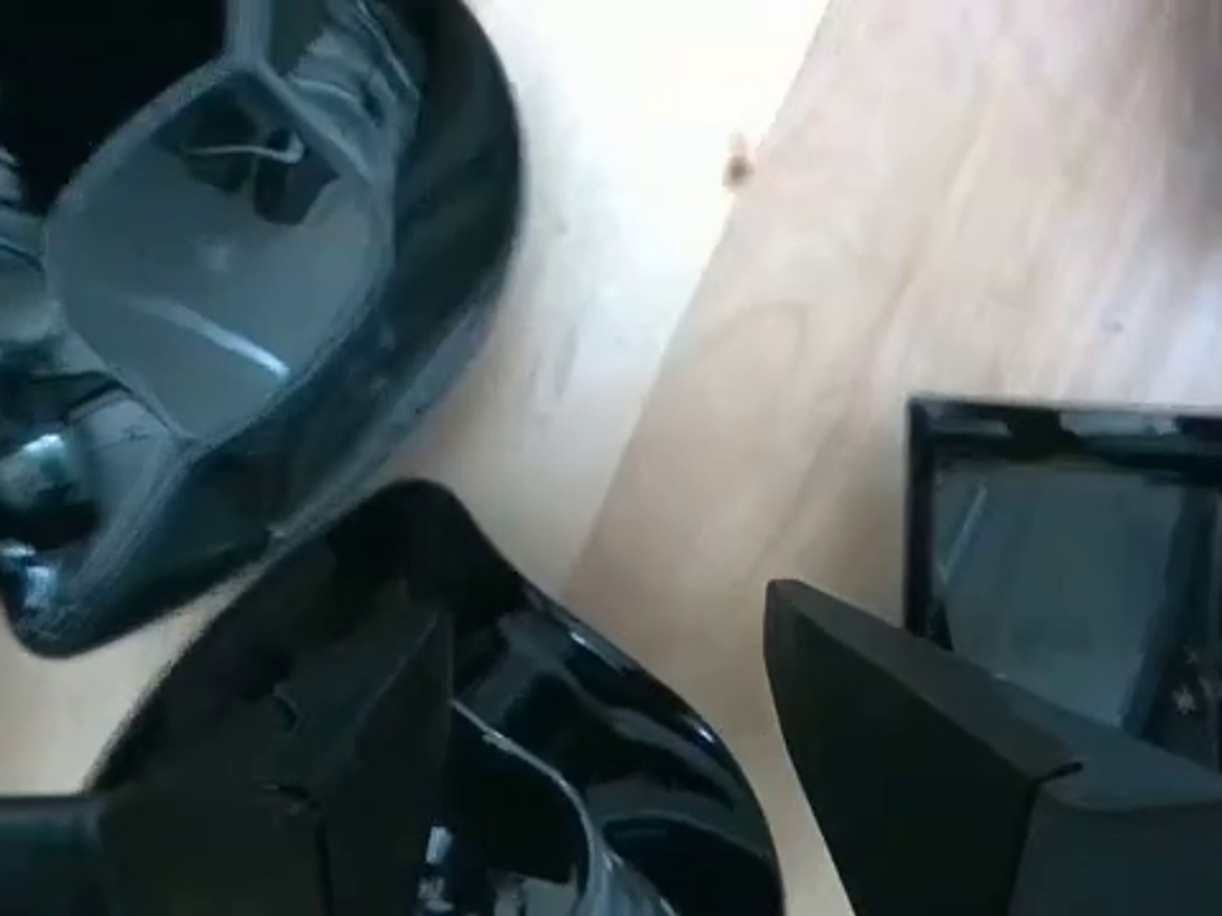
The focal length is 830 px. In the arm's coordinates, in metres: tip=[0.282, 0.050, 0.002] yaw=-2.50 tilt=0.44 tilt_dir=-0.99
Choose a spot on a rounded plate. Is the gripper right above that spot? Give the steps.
Rounded plate: at (582, 769)
Where the gripper would land: (594, 607)
Offset right in the image ≈ -0.002 m
Offset up in the image ≈ -0.018 m
Image right, in the arm's axes = (cos(yaw), sin(yaw)) = (cos(-2.50), sin(-2.50)) = (-0.801, -0.598)
Image up, in the arm's axes = (-sin(yaw), cos(yaw)) = (0.598, -0.801)
Move = offset right × image right + offset up × image up = -0.002 × (-0.801, -0.598) + (-0.018) × (0.598, -0.801) = (-0.009, 0.016) m
New position = tip + move = (0.282, 0.050) + (-0.009, 0.016) = (0.273, 0.066) m
Distance to move = √((-0.009)² + 0.016²) = 0.018 m
Lined up (within 0.02 m)? 0.018 < 0.02, so yes
